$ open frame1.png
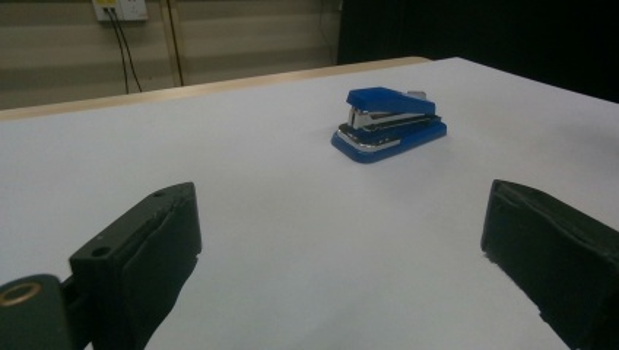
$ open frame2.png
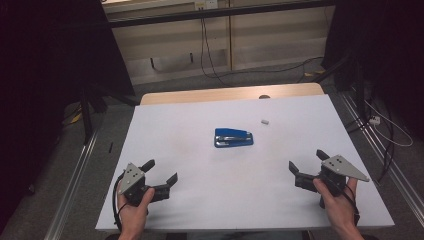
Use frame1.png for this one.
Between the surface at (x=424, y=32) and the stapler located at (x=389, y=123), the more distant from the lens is the surface at (x=424, y=32).
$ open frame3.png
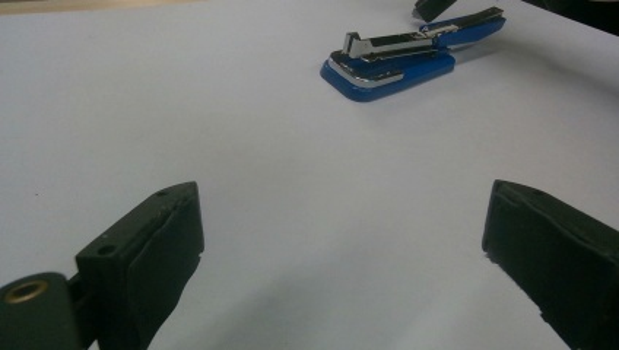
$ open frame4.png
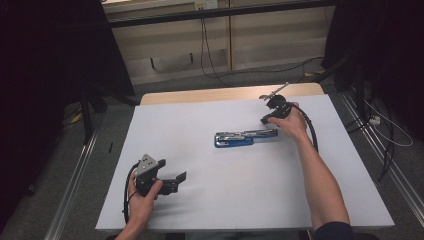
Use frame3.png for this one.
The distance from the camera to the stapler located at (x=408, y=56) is 28 cm.
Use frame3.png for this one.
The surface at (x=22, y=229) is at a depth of 14 cm.
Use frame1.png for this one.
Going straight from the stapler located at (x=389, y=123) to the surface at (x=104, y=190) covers 26 cm.
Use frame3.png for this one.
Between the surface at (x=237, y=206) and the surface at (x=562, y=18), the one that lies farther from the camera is the surface at (x=562, y=18).
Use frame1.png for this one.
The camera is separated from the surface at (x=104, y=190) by 25 cm.
